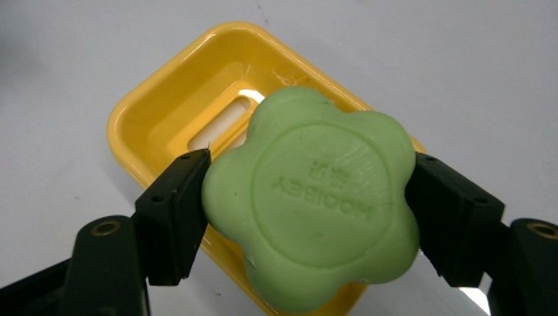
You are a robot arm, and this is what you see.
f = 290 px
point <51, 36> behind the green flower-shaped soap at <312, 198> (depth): 11.4 cm
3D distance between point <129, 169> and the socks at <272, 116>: socks not found
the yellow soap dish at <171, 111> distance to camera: 14.7 cm
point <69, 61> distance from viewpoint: 17.9 cm
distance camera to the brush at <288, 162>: brush not found
